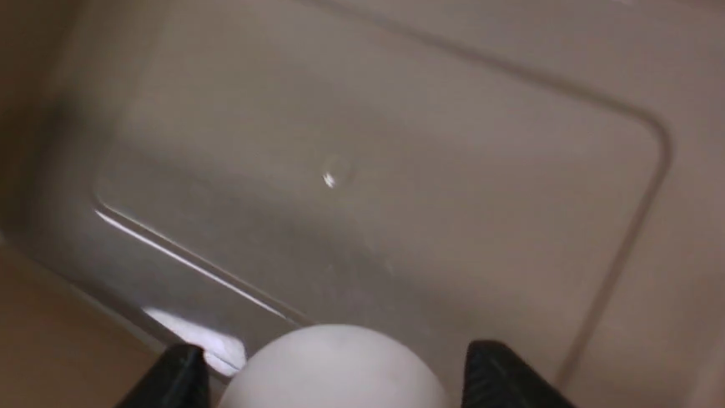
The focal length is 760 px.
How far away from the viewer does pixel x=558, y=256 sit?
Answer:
0.229 m
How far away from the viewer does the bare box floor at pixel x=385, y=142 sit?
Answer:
0.251 m
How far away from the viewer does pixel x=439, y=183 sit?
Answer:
0.243 m
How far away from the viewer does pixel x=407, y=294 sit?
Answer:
0.240 m
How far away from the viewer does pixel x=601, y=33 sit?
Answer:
0.235 m
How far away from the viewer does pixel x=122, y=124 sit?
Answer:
0.282 m
